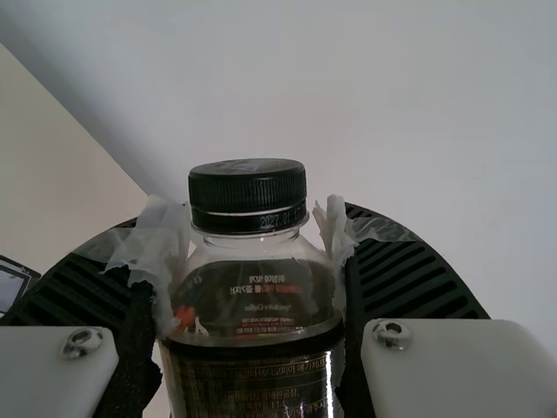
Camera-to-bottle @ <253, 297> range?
Seen from the camera, the bottle @ <253, 297> lies at a depth of 9.6cm.
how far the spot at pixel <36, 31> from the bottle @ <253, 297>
Measured in 3D, the distance from the spot at pixel <36, 31> to the bottle @ <253, 297> is 46.5cm.
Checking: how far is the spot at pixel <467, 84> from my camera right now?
The spot at pixel <467, 84> has a depth from the camera of 43.4cm.
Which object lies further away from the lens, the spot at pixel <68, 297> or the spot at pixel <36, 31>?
In terms of distance to the camera, between the spot at pixel <68, 297> and the spot at pixel <36, 31> the larger belongs to the spot at pixel <36, 31>.
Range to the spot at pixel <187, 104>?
The spot at pixel <187, 104> has a depth from the camera of 47.4cm.
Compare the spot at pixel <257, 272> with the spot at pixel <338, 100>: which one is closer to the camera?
Of the spot at pixel <257, 272> and the spot at pixel <338, 100>, the lower depth value goes to the spot at pixel <257, 272>.
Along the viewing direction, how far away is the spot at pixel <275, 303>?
The distance from the camera to the spot at pixel <275, 303> is 9.5cm.
